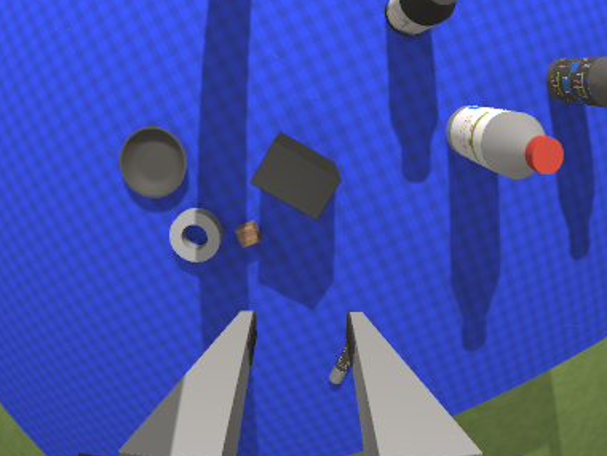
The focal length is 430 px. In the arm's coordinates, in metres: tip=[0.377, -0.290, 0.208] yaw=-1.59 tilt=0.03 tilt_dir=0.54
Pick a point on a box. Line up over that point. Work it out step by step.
Box: pixel (297, 176)
Where the gripper would land: (306, 190)
Offset right in the image ≈ -0.007 m
Offset up in the image ≈ 0.012 m
Image right, in the arm's axes = (cos(yaw), sin(yaw)) = (cos(-1.59), sin(-1.59)) = (-0.019, -1.000)
Image up, in the arm's axes = (-sin(yaw), cos(yaw)) = (1.000, -0.019)
Move = offset right * image right + offset up * image up = -0.007 * (-0.019, -1.000) + 0.012 * (1.000, -0.019) = (0.012, 0.007) m
Target = tip + move = (0.377, -0.290) + (0.012, 0.007) = (0.389, -0.283) m
Distance to move = sqrt(0.012^2 + 0.007^2) = 0.014 m
Already lined up (within 0.02 m)? 0.014 < 0.02, so yes
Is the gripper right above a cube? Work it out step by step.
Cube: pixel (248, 234)
Where the gripper would land: (306, 190)
Offset right in the image ≈ -0.066 m
Offset up in the image ≈ -0.070 m
Image right, in the arm's axes = (cos(yaw), sin(yaw)) = (cos(-1.59), sin(-1.59)) = (-0.019, -1.000)
Image up, in the arm's axes = (-sin(yaw), cos(yaw)) = (1.000, -0.019)
Move = offset right * image right + offset up * image up = -0.066 * (-0.019, -1.000) + (-0.070) * (1.000, -0.019) = (-0.069, 0.067) m
Target = tip + move = (0.377, -0.290) + (-0.069, 0.067) = (0.308, -0.223) m
Distance to move = sqrt((-0.069)^2 + 0.067^2) = 0.096 m
Lined up (within 0.02 m)? 0.096 >= 0.02, so no
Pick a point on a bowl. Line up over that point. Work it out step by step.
Bowl: pixel (152, 162)
Where the gripper would land: (306, 190)
Offset right in the image ≈ -0.180 m
Offset up in the image ≈ 0.011 m
Image right, in the arm's axes = (cos(yaw), sin(yaw)) = (cos(-1.59), sin(-1.59)) = (-0.019, -1.000)
Image up, in the arm's axes = (-sin(yaw), cos(yaw)) = (1.000, -0.019)
Move = offset right * image right + offset up * image up = -0.180 * (-0.019, -1.000) + 0.011 * (1.000, -0.019) = (0.014, 0.180) m
Target = tip + move = (0.377, -0.290) + (0.014, 0.180) = (0.391, -0.110) m
Distance to move = sqrt(0.014^2 + 0.180^2) = 0.181 m
Already lined up (within 0.02 m)? 0.181 >= 0.02, so no
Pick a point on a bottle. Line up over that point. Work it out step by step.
Bottle: pixel (503, 141)
Where the gripper would land: (306, 190)
Offset right in the image ≈ 0.167 m
Offset up in the image ≈ 0.056 m
Image right, in the arm's axes = (cos(yaw), sin(yaw)) = (cos(-1.59), sin(-1.59)) = (-0.019, -1.000)
Image up, in the arm's axes = (-sin(yaw), cos(yaw)) = (1.000, -0.019)
Move = offset right * image right + offset up * image up = 0.167 * (-0.019, -1.000) + 0.056 * (1.000, -0.019) = (0.053, -0.168) m
Target = tip + move = (0.377, -0.290) + (0.053, -0.168) = (0.430, -0.458) m
Distance to move = sqrt(0.053^2 + (-0.168)^2) = 0.176 m
Already lined up (within 0.02 m)? 0.176 >= 0.02, so no
